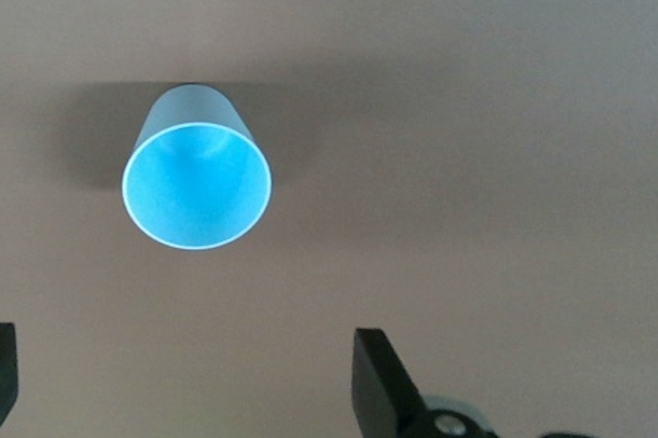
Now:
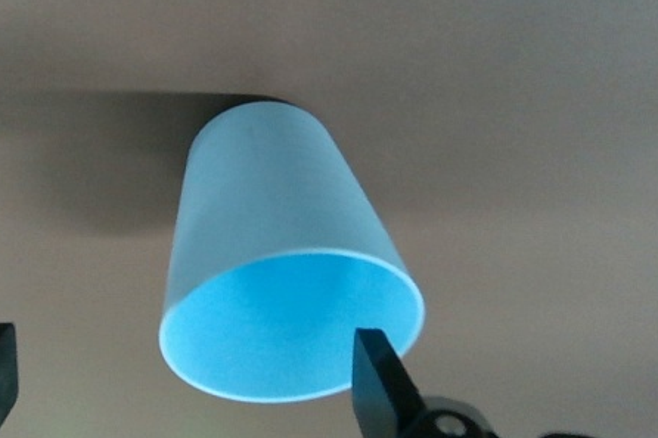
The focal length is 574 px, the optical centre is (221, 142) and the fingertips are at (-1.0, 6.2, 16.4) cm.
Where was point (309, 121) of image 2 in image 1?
[221, 99]
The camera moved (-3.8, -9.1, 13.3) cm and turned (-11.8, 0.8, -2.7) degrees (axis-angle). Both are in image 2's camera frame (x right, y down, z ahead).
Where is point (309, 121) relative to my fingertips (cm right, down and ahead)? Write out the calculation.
Same point in image 1: (221, 99)
Lens distortion: small
With the camera's turn undone = (221, 99) rotated by (11.8, -0.8, 2.7) degrees = (218, -24)
Parallax in y = -24 - 121 = -145 px
Pixels from centre = -24 - 142 = -166 px
Depth = (focal length * move down - pixels from centre * move ahead) / parallax = (574 * (-9.1) - (-166) * 13.3) / (-145) = (-5223.4 - (-2207.8)) / (-145) = -3015.6 / (-145) = 20.8 cm
Right of the camera = (x - centre x) * depth / focal length = (309 - 221) * 20.8 / 574 = 3.2 cm
Down from the camera = (y - centre y) * depth / focal length = (121 - 142) * 20.8 / 574 = -0.8 cm
Offset = (right, down, depth) - fingertips = (3.2, -0.8, 20.8) - (-1.0, 6.2, 16.4) = (4.2, -7.0, 4.4) cm
Would closing now pinch that exact spot? no
